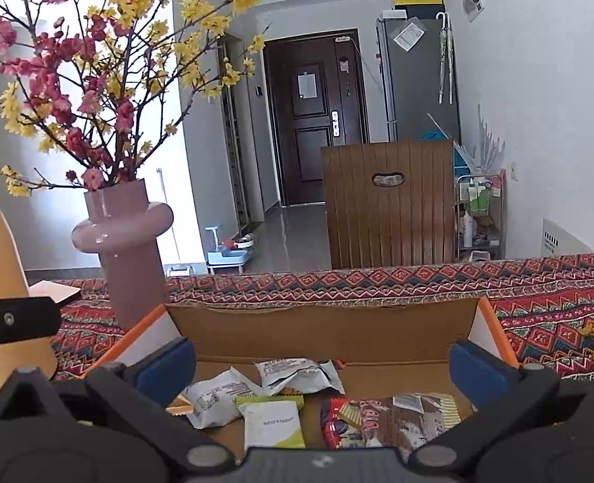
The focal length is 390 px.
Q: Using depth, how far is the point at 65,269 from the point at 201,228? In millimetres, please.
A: 1514
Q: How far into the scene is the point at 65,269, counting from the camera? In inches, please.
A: 125.6
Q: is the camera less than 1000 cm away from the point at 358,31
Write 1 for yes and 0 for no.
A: 1
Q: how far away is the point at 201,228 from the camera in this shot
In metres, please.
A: 2.917
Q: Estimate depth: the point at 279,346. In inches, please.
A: 15.0
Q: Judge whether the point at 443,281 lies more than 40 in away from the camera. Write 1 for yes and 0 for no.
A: 0
